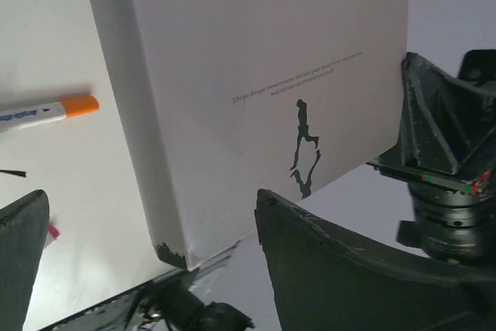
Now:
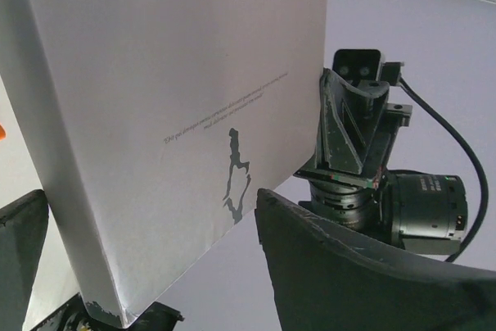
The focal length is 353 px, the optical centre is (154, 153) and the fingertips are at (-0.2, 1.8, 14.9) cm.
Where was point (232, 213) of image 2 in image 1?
[300, 186]
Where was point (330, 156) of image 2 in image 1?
[418, 151]
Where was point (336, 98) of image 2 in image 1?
[425, 86]
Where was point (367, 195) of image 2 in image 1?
[484, 212]
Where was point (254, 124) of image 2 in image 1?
[323, 98]
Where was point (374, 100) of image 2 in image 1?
[494, 100]
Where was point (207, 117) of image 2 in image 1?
[274, 84]
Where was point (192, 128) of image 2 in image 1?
[259, 92]
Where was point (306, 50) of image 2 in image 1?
[383, 32]
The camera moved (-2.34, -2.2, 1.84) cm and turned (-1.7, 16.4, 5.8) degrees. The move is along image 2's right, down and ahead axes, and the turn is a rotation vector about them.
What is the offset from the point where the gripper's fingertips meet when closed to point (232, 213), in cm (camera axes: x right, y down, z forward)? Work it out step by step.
Same point in image 1: (300, 186)
Lens distortion: small
Corrected for the turn = (300, 186) rotated by (1.7, -16.4, -5.8) degrees = (193, 165)
Parallax in y = 165 - 213 = -48 px
Pixels from centre = 165 - 153 = 12 px
Depth = (focal length * move down - pixels from centre * move ahead) / parallax = (353 * (-2.2) - 12 * 1.84) / (-48) = (-776.6 - 22.08) / (-48) = -798.68 / (-48) = 16.6 cm
Right of the camera = (x - centre x) * depth / focal length = (232 - 154) * 16.6 / 353 = 3.7 cm
Down from the camera = (y - centre y) * depth / focal length = (213 - 153) * 16.6 / 353 = 2.8 cm
From the fingertips = (right, down, depth) - fingertips = (3.7, 2.8, 16.6) - (-0.2, 1.8, 14.9) = (3.9, 1.0, 1.7) cm
If I closed now, would that point be between the fingertips? no
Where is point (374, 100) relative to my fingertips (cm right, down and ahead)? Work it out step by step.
Same point in image 1: (494, 100)
Lens distortion: small
Corrected for the turn = (494, 100) rotated by (1.7, -16.4, -5.8) degrees = (333, 77)
Parallax in x = 333 - 374 = -41 px
Pixels from centre = 333 - 154 = 179 px
Depth = (focal length * move right - pixels from centre * move ahead) / parallax = (353 * (-2.34) - 179 * 1.84) / (-41) = (-826.02 - 329.36) / (-41) = -1155.38 / (-41) = 28.2 cm
Right of the camera ≈ 17.7 cm
Down from the camera ≈ -4.3 cm
From the fingertips = (right, down, depth) - fingertips = (17.7, -4.3, 28.2) - (-0.2, 1.8, 14.9) = (17.9, -6.1, 13.3) cm
If I closed now, would that point be between the fingertips? no
